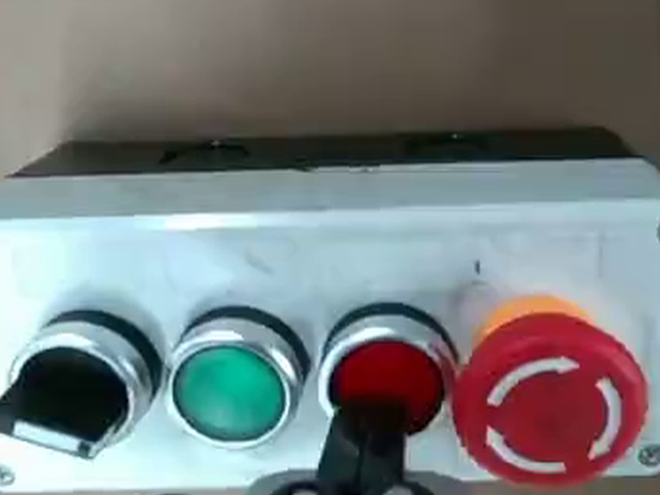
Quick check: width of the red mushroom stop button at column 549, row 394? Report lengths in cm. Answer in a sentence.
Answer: The span of the red mushroom stop button at column 549, row 394 from edge to edge is 3.9 cm.
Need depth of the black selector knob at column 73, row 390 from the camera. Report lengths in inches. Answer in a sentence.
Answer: The black selector knob at column 73, row 390 lies at roughly 6.1 in from the camera.
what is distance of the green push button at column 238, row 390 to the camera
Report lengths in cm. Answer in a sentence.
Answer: The distance between the lens and the green push button at column 238, row 390 is 15.8 cm.
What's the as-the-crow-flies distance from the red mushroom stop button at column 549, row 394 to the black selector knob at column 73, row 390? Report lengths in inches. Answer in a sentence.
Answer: Measured point to point, the red mushroom stop button at column 549, row 394 and the black selector knob at column 73, row 390 are 3.8 in apart.
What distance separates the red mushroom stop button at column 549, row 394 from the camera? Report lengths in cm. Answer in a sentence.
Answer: The red mushroom stop button at column 549, row 394 has a depth from the camera of 14.5 cm.
